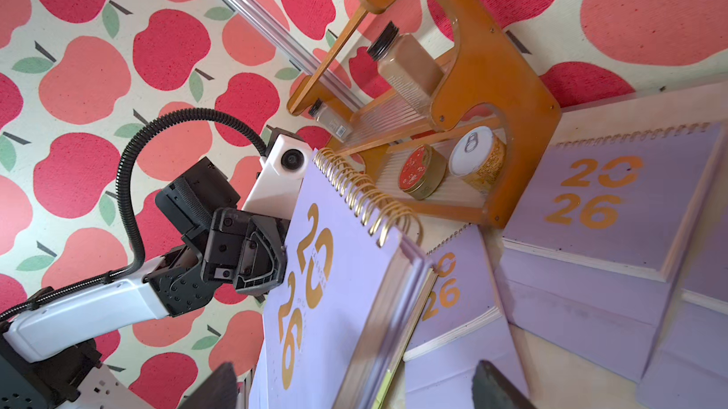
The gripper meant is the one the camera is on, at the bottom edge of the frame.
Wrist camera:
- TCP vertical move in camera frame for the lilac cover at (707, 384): down
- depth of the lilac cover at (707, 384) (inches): 7
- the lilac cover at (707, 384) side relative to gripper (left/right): right
